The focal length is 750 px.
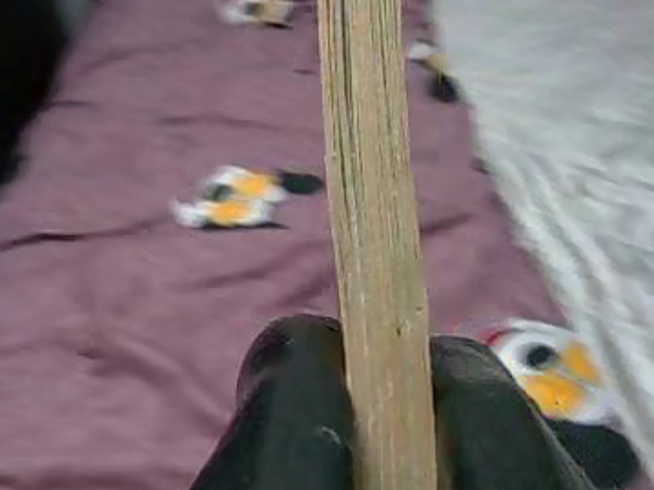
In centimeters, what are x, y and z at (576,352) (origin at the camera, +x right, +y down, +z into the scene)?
(15.6, 6.7, 45.7)

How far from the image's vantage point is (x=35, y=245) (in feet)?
2.109

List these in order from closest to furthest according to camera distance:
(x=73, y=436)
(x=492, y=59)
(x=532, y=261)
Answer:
(x=73, y=436) → (x=532, y=261) → (x=492, y=59)

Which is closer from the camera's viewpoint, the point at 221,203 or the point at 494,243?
the point at 494,243

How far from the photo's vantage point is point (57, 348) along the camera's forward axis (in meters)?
0.514

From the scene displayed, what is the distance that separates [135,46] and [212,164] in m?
0.330

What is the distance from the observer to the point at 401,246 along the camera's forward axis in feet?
0.262

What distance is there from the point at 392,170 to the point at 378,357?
2.2cm

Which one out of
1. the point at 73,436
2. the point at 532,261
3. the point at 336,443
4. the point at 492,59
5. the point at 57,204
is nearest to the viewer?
the point at 336,443

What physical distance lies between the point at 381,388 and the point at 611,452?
1.182 ft

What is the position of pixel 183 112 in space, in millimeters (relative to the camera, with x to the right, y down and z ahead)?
(-156, -142, 818)

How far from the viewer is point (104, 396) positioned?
0.462m

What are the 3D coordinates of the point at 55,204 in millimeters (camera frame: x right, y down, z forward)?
(-252, -36, 693)

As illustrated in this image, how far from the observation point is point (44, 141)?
817 millimetres

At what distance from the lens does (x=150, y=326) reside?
1.663 feet

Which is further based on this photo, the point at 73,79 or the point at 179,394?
the point at 73,79

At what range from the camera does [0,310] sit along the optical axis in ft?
1.858

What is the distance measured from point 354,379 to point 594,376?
1.323 ft

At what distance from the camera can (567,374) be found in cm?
44.0

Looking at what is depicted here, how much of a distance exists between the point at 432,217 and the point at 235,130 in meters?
0.273

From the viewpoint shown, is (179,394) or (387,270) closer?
(387,270)

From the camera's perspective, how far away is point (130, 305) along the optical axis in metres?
0.532

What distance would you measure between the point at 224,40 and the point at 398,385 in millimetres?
927
